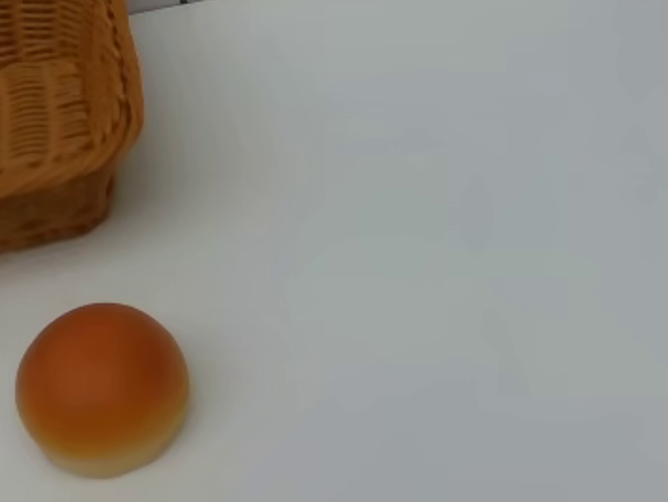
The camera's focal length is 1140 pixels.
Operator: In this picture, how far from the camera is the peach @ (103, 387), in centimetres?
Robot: 43.6
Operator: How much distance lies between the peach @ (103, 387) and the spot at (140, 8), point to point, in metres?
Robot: 0.341
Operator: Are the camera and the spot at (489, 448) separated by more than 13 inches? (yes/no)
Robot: yes
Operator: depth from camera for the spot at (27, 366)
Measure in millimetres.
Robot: 451
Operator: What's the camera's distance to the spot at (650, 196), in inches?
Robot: 21.8
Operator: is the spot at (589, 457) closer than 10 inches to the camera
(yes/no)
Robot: no
